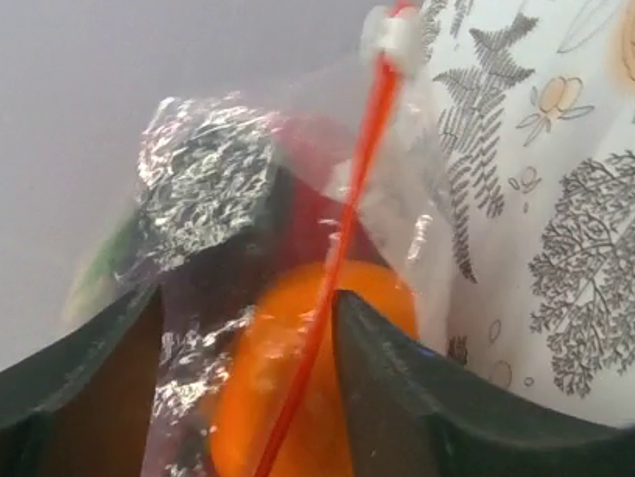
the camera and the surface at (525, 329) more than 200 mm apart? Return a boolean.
false
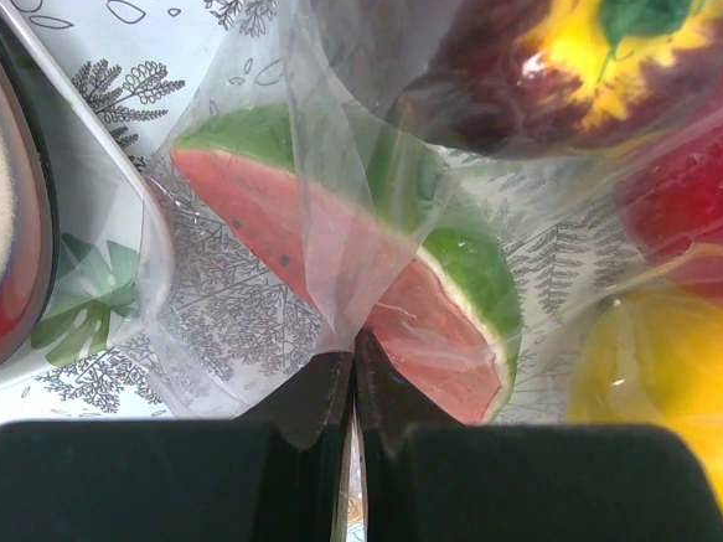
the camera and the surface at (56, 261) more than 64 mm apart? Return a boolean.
true
